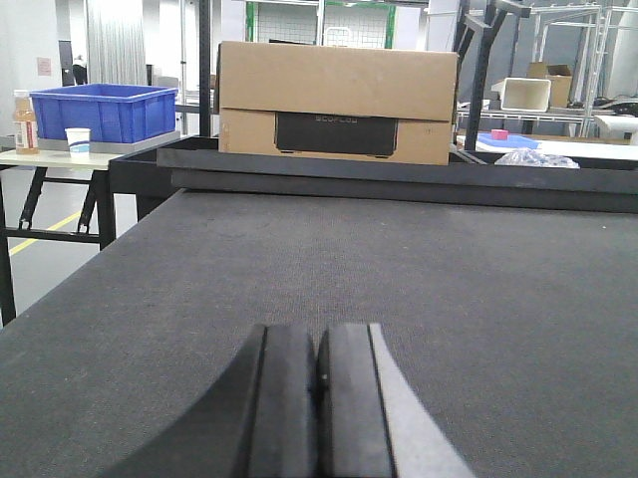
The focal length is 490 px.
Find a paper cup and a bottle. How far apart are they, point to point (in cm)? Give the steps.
Paper cup: at (77, 140), depth ≈ 141.9 cm
Bottle: at (25, 120), depth ≈ 141.5 cm
Gap across the image ≈ 15.6 cm
Depth gap = 141.9 − 141.5 = 0.4 cm
Straight-line distance = √(gap across the image² + depth gap²) = √(15.6² + 0.4²) = 15.6 cm
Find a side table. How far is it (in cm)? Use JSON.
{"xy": [49, 160], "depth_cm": 137.0}
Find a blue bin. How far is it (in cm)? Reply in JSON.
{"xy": [100, 112], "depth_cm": 148.6}
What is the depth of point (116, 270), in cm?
59.5
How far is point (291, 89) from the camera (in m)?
0.942
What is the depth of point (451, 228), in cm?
81.9
